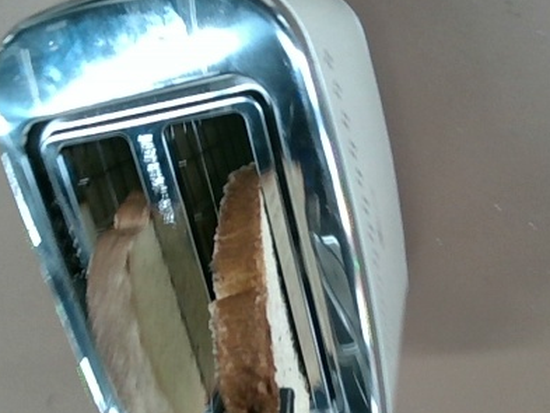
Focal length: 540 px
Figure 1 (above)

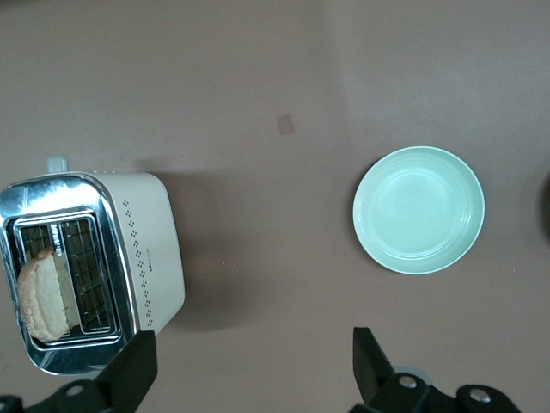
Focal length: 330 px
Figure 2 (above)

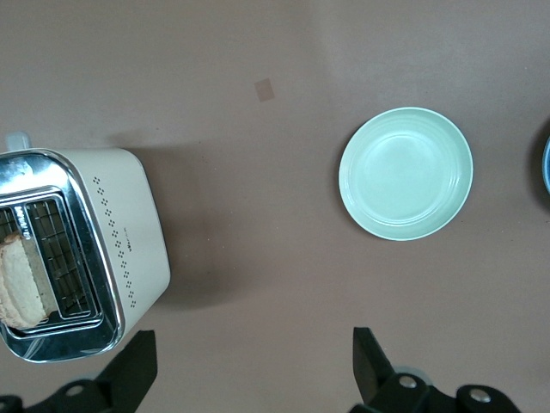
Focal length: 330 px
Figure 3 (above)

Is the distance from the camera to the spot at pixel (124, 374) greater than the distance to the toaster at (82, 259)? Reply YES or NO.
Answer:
NO
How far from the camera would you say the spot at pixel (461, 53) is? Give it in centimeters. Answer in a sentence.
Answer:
As far as I can tell, the spot at pixel (461, 53) is 48.3 centimetres from the camera.
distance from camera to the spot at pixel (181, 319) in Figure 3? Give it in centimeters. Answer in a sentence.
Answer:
The camera sees the spot at pixel (181, 319) in Figure 3 at a depth of 57.8 centimetres.
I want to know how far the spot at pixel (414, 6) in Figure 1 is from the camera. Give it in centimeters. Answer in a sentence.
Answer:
From the lens, the spot at pixel (414, 6) in Figure 1 is about 34.6 centimetres away.
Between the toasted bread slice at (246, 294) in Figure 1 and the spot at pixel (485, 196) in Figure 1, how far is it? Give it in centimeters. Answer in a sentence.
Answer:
Measured in 3D, the distance from the spot at pixel (485, 196) in Figure 1 to the toasted bread slice at (246, 294) in Figure 1 is 28.3 centimetres.
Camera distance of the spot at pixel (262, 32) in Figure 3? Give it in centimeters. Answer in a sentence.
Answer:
The estimated depth of the spot at pixel (262, 32) in Figure 3 from the camera is 48.7 centimetres.
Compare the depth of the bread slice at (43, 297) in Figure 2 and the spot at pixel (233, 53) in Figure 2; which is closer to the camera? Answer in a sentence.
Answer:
Between the bread slice at (43, 297) in Figure 2 and the spot at pixel (233, 53) in Figure 2, the lens is nearest to the bread slice at (43, 297) in Figure 2.
